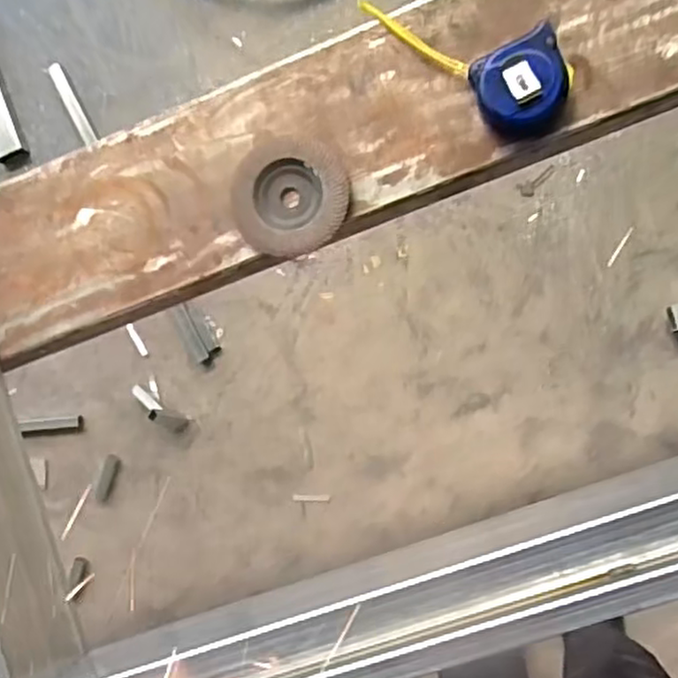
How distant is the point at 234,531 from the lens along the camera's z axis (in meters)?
1.25

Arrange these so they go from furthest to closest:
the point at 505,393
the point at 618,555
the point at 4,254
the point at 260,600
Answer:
the point at 505,393 → the point at 4,254 → the point at 260,600 → the point at 618,555

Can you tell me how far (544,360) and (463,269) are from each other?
21.0 centimetres

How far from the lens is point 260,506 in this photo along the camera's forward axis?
1.25 metres

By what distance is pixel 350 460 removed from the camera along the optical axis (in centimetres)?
122.3

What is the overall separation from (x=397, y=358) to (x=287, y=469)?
0.28 metres

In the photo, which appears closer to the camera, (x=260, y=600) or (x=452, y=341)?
(x=260, y=600)

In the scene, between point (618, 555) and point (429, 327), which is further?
point (429, 327)

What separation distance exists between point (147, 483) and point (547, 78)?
1.03 meters

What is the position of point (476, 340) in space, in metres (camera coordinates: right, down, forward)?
(0.238, 0.003, 1.208)

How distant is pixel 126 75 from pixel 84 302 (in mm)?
869

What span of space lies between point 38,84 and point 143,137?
0.91m

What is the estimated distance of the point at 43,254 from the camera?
607 mm

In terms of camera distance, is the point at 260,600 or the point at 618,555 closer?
the point at 618,555

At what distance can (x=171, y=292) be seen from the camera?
0.59 meters

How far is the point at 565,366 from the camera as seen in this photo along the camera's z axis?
3.859 ft

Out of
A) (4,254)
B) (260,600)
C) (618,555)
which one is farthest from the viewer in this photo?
(4,254)

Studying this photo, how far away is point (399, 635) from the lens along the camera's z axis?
459 mm

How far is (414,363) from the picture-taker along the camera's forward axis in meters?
1.21

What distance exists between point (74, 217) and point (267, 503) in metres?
0.77

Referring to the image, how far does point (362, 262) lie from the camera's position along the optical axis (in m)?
1.25

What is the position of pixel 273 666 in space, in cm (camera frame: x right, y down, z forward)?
(-4.5, 22.4, 47.3)

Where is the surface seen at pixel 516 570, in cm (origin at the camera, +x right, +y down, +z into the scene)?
(11.1, 14.5, 43.4)
